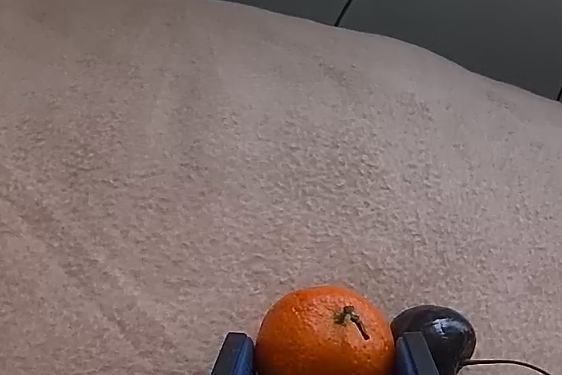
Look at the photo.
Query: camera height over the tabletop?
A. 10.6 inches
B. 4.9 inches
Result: B.
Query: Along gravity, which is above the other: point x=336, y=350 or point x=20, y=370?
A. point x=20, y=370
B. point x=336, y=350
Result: B.
